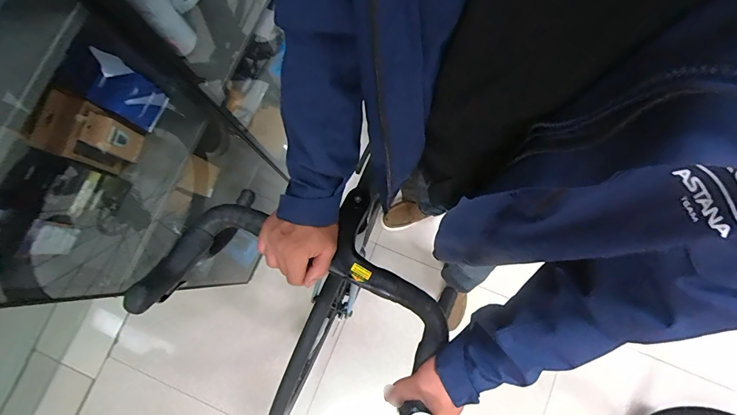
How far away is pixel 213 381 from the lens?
1266mm

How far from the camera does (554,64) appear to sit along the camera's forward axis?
230 millimetres

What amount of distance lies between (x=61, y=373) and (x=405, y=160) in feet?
5.084

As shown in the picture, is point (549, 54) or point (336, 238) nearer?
point (549, 54)

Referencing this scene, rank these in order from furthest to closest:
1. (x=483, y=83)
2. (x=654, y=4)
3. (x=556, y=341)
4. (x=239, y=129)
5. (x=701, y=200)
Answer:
(x=239, y=129), (x=556, y=341), (x=483, y=83), (x=701, y=200), (x=654, y=4)

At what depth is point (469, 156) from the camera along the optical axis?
14.24 inches

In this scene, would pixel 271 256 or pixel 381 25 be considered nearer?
pixel 381 25

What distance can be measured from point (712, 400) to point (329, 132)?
163.1 cm

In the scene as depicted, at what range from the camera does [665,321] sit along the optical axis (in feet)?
0.966

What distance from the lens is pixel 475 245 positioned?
0.513m

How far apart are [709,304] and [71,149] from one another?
835 millimetres

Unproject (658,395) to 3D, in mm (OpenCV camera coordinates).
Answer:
(1009, 653, 1264)

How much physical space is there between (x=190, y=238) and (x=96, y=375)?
3.899 ft

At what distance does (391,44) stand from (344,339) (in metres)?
1.161

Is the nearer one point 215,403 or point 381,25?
point 381,25

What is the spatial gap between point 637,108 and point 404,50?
0.166 m

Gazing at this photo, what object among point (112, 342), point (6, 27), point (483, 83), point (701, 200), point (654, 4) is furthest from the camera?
point (112, 342)

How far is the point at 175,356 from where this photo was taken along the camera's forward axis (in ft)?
4.236

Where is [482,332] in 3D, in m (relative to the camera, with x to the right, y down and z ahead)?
(0.140, 0.154, 0.447)

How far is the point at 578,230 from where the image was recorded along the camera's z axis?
31.2 centimetres

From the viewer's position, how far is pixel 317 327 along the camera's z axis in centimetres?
71.3

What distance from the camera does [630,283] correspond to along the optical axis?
30.6 cm

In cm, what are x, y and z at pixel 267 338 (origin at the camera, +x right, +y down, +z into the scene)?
(-35.4, 45.9, 127.6)
